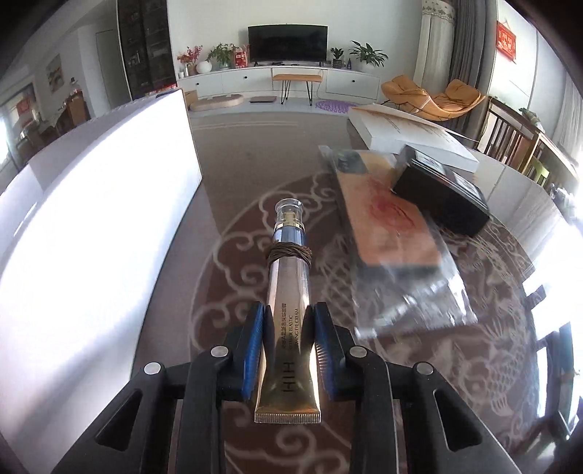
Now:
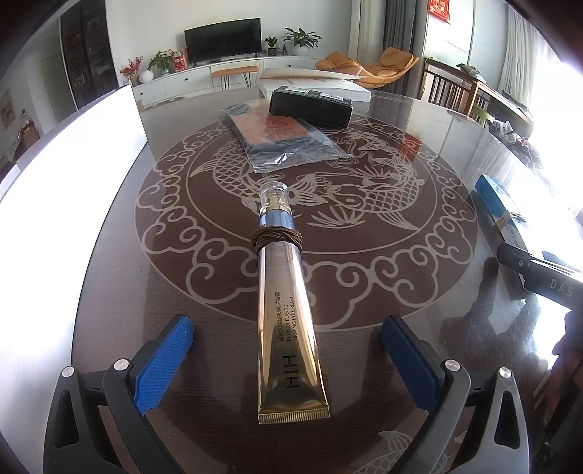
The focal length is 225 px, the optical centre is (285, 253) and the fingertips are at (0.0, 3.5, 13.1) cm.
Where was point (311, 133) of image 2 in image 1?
[442, 255]
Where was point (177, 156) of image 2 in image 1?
[253, 243]
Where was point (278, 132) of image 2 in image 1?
[405, 246]
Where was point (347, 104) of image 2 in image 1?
[485, 209]
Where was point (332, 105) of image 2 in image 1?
[474, 209]
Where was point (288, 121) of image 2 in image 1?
[412, 215]
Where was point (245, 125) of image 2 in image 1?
[356, 206]
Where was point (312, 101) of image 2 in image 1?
[455, 197]
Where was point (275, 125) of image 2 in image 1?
[399, 224]
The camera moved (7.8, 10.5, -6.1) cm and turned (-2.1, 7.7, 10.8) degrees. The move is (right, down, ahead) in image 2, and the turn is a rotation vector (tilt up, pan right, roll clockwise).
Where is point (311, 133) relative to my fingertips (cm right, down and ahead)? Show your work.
Same point in image 1: (442, 255)
Lens distortion: too large to triangulate
Depth ≈ 21.8 cm
Right of the camera ≈ 2.8 cm
Down from the camera ≈ -13.0 cm
From the fingertips = (right, down, depth) − fingertips = (2.8, -13.0, 21.8) − (0.0, 3.5, 13.1) = (2.8, -16.5, 8.7) cm
Between the fingers? no
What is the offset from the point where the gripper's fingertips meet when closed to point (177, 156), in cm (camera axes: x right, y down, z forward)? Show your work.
Same point in image 1: (253, 243)
Lens distortion: too large to triangulate
Depth ≈ 22.0 cm
Right of the camera ≈ -12.5 cm
Down from the camera ≈ -11.1 cm
From the fingertips = (right, down, depth) − fingertips = (-12.5, -11.1, 22.0) − (0.0, 3.5, 13.1) = (-12.5, -14.6, 8.9) cm
Between the fingers? no
